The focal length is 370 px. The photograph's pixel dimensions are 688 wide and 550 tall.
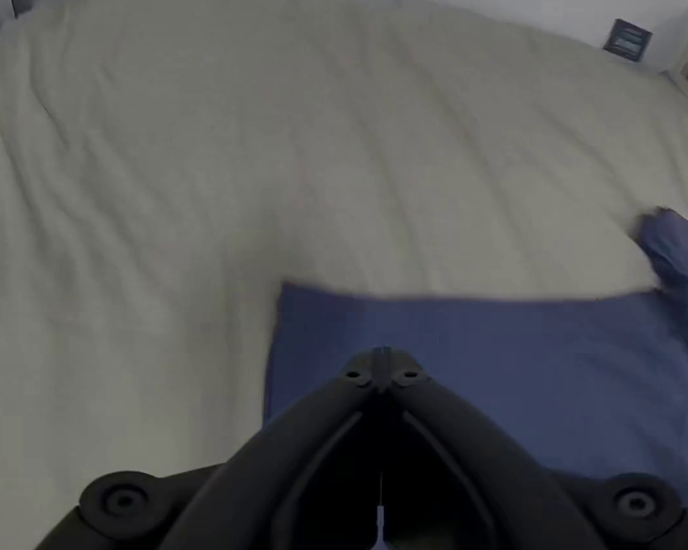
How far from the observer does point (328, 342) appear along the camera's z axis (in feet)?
0.86

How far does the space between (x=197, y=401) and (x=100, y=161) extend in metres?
0.25

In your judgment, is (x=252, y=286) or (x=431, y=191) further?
(x=431, y=191)

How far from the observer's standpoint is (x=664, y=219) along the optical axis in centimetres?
33.8

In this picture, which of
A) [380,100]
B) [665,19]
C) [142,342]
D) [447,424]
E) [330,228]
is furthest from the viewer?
[665,19]

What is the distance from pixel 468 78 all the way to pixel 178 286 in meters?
0.48

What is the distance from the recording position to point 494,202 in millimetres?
350

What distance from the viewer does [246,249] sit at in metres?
0.29

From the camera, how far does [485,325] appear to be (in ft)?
0.93

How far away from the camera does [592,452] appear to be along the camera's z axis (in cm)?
23.2

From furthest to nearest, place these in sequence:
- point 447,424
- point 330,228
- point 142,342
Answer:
point 330,228 → point 142,342 → point 447,424

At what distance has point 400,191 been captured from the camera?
342mm

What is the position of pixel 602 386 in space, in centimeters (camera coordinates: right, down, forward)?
(21.4, 10.8, 26.1)

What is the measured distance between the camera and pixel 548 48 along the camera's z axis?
0.62 metres

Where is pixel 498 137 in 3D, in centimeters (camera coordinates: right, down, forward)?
(19.3, -16.7, 40.9)

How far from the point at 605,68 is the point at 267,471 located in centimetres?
99.8

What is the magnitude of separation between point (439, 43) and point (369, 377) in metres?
0.62

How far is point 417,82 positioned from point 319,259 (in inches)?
12.46

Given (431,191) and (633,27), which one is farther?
(633,27)

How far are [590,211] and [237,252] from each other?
1.262 feet

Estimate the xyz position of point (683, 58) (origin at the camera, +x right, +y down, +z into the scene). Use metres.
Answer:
(1.183, -0.674, 0.746)

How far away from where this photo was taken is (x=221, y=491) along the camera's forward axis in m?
0.06

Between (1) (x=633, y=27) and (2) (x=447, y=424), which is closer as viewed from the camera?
(2) (x=447, y=424)
